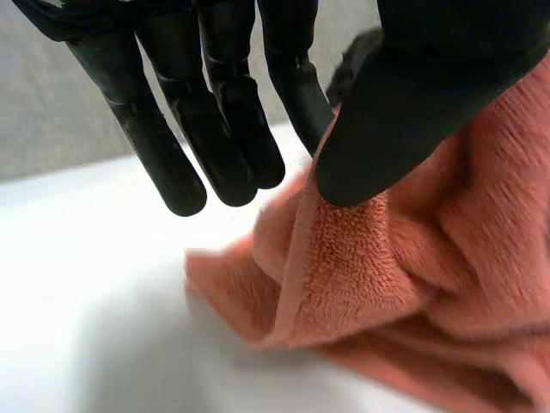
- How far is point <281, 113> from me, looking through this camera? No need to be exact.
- 0.77 meters
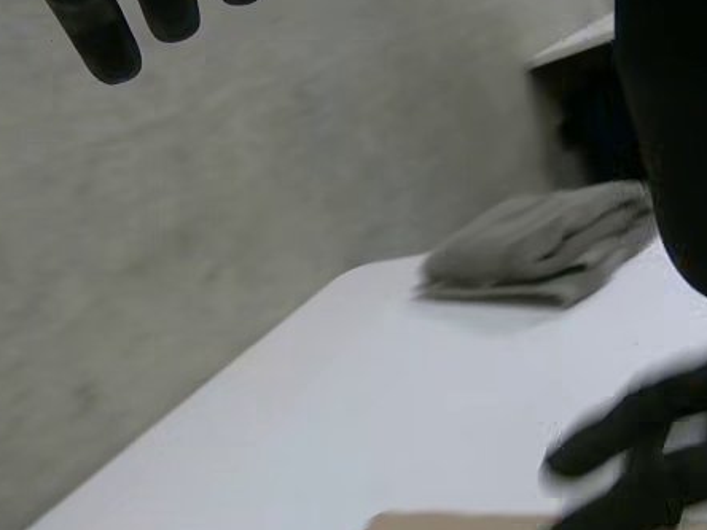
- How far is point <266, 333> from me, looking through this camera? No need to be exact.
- 0.84 meters
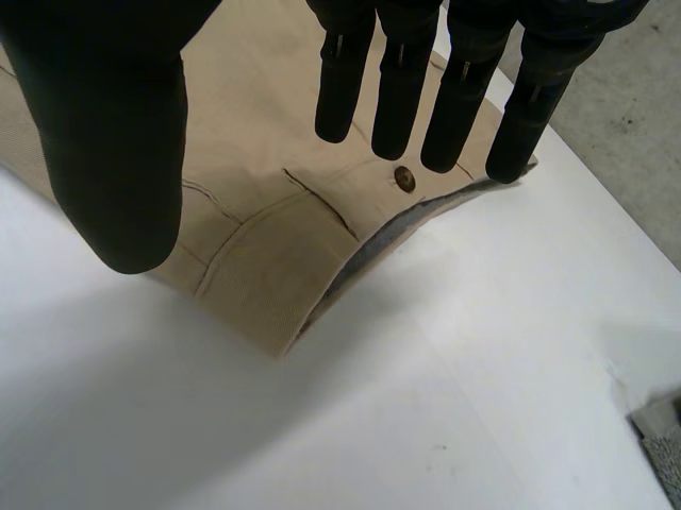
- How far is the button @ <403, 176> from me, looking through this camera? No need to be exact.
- 0.28 meters
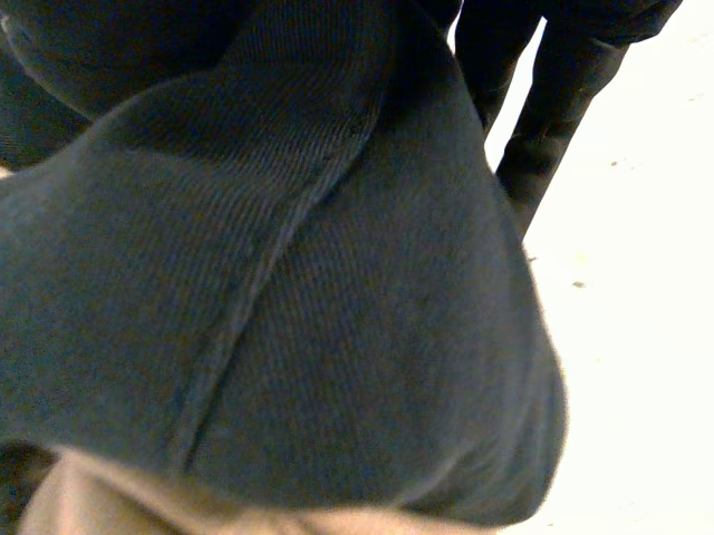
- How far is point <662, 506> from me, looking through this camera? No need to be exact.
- 0.41 meters
